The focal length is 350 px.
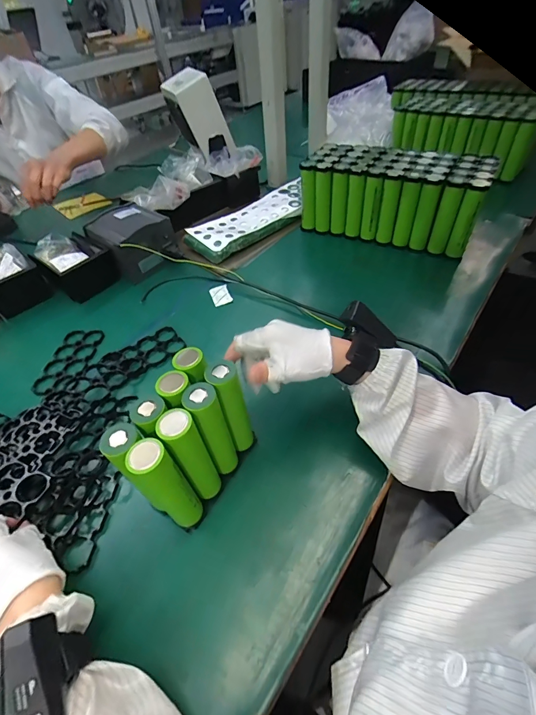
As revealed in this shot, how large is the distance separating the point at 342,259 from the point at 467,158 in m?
0.25

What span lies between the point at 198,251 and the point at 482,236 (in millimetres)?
550

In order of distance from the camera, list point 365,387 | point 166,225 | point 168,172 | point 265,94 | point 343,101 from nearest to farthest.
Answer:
1. point 365,387
2. point 166,225
3. point 265,94
4. point 168,172
5. point 343,101

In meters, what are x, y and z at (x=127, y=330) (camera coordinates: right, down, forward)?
(-0.252, -0.048, 0.624)

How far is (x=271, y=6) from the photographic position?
2.305ft

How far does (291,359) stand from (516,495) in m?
0.23

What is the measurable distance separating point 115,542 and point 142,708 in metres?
0.16

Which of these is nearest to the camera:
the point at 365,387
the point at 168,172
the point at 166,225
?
the point at 365,387

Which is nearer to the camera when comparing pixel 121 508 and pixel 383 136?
pixel 121 508

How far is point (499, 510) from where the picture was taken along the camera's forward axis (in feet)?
1.02

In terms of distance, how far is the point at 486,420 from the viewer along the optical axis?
0.38 m

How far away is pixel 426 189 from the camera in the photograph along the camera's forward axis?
56.6 cm

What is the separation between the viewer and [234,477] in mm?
416

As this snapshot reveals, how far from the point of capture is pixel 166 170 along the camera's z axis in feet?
2.83

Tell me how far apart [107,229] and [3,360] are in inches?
11.90

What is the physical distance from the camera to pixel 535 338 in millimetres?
706

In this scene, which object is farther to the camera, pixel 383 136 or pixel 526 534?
pixel 383 136

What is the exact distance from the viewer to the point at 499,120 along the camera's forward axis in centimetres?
67.0

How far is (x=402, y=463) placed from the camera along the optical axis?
1.246ft

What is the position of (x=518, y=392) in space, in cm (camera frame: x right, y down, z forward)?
(57.6, 8.1, 79.7)

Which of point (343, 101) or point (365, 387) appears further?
point (343, 101)

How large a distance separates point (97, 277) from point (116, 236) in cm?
10.6

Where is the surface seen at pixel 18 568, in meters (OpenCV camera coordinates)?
(-0.217, 0.184, 0.302)
